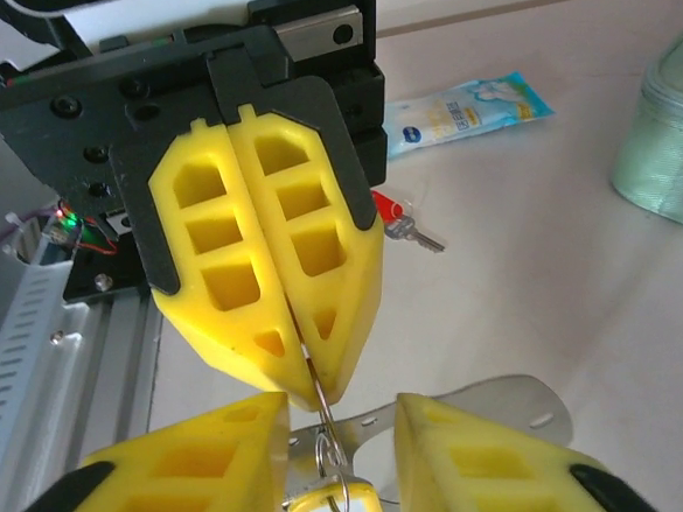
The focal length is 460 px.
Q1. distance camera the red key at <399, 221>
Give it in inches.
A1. approximately 14.6 inches

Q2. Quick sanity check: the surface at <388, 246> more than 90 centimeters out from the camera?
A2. no

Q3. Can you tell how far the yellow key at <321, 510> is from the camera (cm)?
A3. approximately 10.2 centimeters

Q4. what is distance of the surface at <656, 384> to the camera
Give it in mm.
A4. approximately 259 millimeters

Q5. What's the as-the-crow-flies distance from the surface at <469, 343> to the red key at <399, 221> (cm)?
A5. approximately 12.0 centimeters

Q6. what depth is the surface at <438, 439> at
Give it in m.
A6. approximately 0.072 meters

